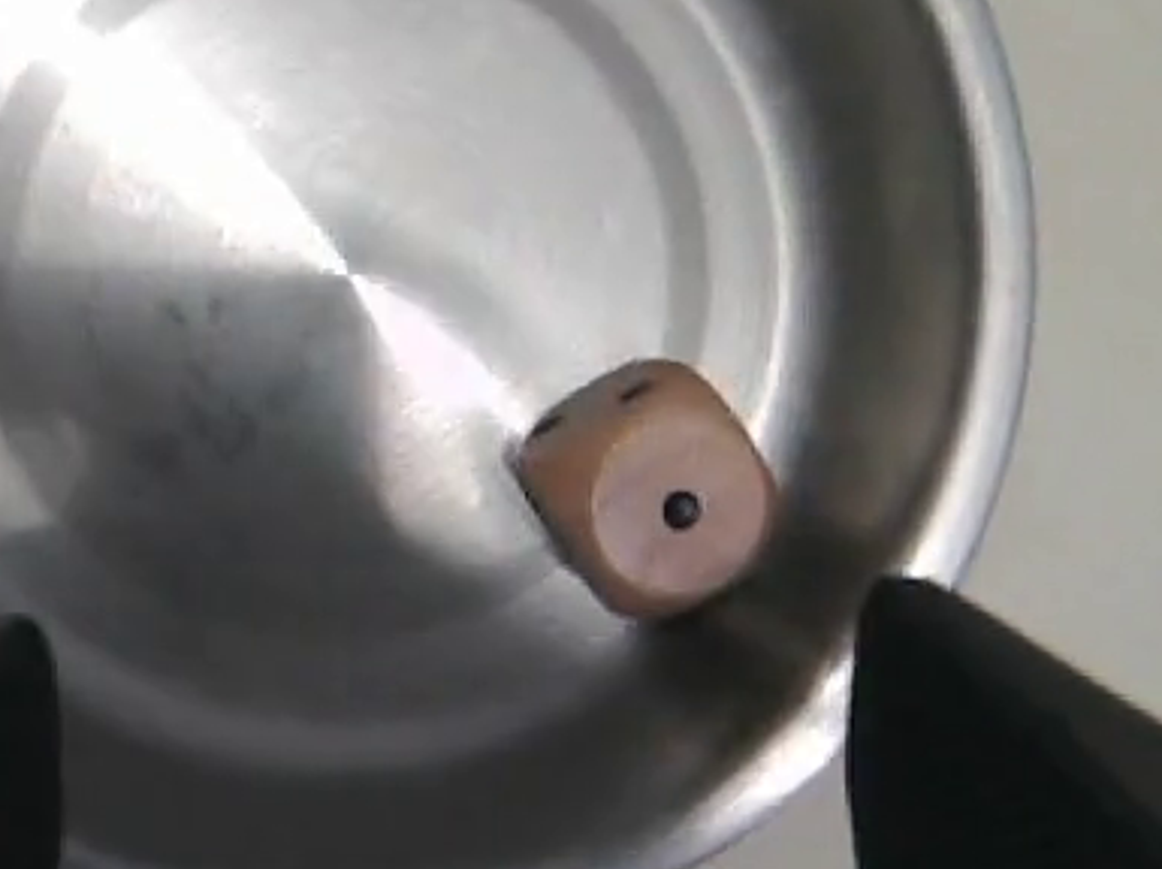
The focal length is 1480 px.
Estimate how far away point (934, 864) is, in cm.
10.4
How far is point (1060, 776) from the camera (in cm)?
8.6
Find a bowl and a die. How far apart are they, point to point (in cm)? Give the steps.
Bowl: at (197, 101), depth ≈ 23.4 cm
Die: at (647, 481), depth ≈ 21.0 cm
Gap in the image plane ≈ 8.8 cm
Depth gap = 23.4 - 21.0 = 2.4 cm
Distance = √(gap in the image plane² + depth gap²) = √(8.8² + 2.4²) = 9.1 cm
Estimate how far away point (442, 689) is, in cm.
23.6
